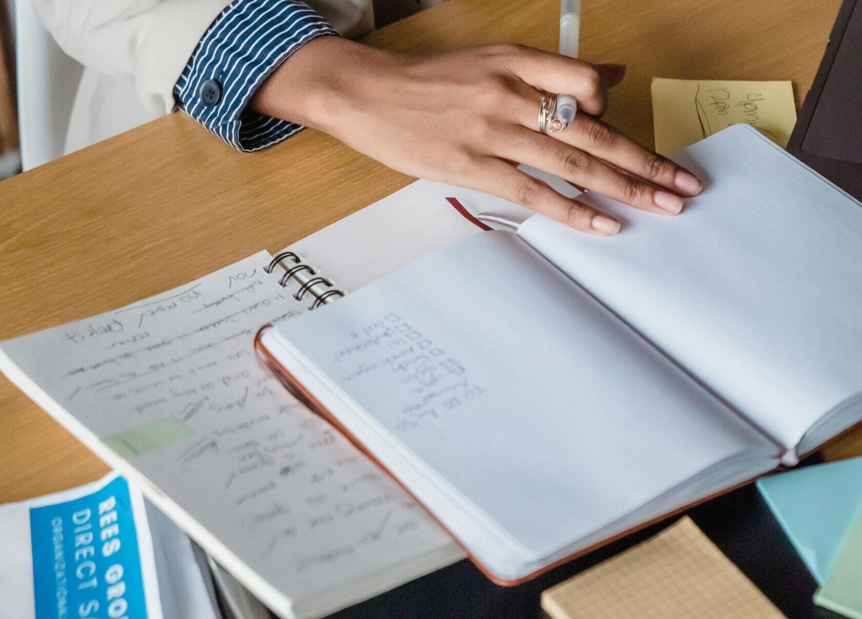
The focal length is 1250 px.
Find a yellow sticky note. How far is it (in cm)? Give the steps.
Location: (718, 110)
Edge pixels: (652, 112), (796, 107)
Apparent size = √((796 - 652)² + (112 - 107)²) = 144 px
Actual size ≈ 7.2 cm
Distance from the camera = focal length · actual size / apparent size = 1250 · 7.2 / 144 = 62.5 cm
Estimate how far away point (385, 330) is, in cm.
48.5
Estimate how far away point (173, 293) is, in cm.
54.6
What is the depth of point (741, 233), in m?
0.517
